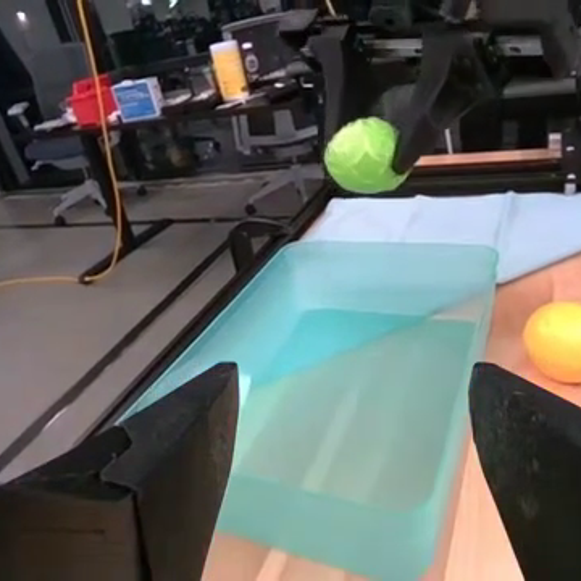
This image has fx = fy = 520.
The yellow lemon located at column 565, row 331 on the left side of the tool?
No
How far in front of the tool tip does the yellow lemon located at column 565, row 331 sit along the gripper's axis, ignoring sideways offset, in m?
0.22 metres
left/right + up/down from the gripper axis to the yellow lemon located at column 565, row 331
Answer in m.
0.16 metres to the right, 0.08 metres down
